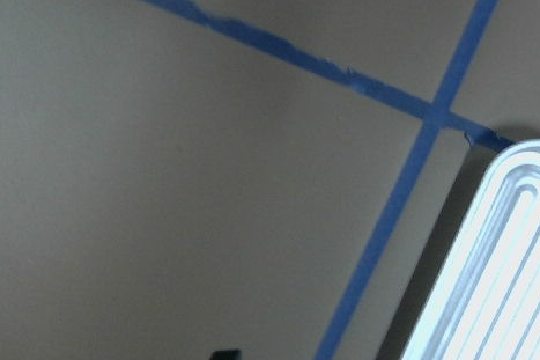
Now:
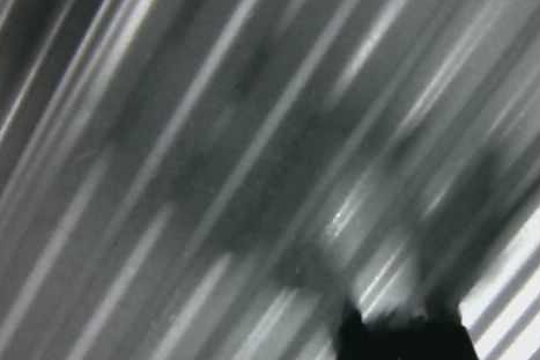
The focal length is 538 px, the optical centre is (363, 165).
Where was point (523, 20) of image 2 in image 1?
out of view
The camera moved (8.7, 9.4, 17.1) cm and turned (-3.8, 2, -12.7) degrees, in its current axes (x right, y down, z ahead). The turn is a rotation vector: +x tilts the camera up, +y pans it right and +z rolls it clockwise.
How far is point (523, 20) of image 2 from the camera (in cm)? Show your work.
In image 1: out of view, so can't triangulate
Depth by eye ≈ 13.2 cm
